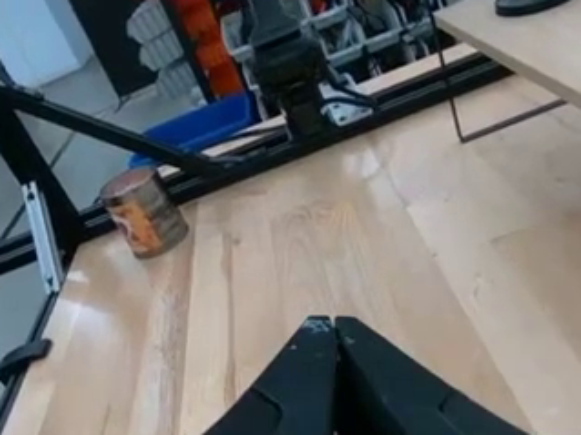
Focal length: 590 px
Question: Longest side of the can — how long? Round it.
Answer: Roughly 11 cm

Question: For a two-finger grasp, how wide is the can? Round it.
Answer: Roughly 7 cm

Question: distance from camera to the can? Round it.
Answer: Roughly 68 cm

